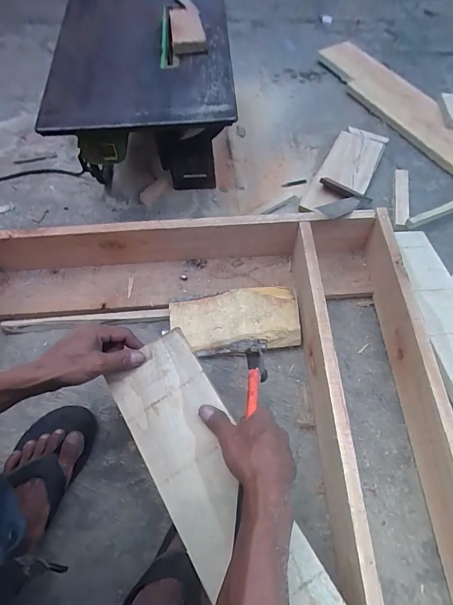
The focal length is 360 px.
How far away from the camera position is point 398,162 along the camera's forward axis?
0.883 meters

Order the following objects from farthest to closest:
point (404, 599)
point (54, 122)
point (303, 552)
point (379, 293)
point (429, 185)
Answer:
1. point (429, 185)
2. point (379, 293)
3. point (54, 122)
4. point (404, 599)
5. point (303, 552)

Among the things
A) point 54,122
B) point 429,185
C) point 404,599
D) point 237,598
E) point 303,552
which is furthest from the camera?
point 429,185

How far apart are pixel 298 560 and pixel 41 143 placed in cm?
100.2

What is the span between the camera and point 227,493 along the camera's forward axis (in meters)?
0.409

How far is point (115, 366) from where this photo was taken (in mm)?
459

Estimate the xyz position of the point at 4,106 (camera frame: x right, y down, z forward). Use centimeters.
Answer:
(-57.8, -50.9, 98.2)

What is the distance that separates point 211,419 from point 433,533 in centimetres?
37.8

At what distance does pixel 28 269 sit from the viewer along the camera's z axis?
71.0 centimetres

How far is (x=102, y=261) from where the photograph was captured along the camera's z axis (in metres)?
0.698

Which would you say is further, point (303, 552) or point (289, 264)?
point (289, 264)

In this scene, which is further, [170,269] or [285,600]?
[170,269]

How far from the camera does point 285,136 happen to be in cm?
90.1

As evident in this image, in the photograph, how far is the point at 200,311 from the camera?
64.8cm

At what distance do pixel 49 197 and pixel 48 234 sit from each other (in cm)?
23.2

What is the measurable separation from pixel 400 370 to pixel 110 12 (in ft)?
2.972

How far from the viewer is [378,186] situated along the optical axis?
840 millimetres

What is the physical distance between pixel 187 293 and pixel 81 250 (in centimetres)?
20.7

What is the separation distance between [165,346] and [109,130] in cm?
35.9

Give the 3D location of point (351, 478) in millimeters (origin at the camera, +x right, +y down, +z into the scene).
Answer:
(156, 221, 435)

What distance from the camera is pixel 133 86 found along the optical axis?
660 millimetres

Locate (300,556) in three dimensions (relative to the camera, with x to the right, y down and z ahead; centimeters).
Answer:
(8.1, 27.5, 37.6)

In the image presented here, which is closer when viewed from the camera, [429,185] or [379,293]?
[379,293]
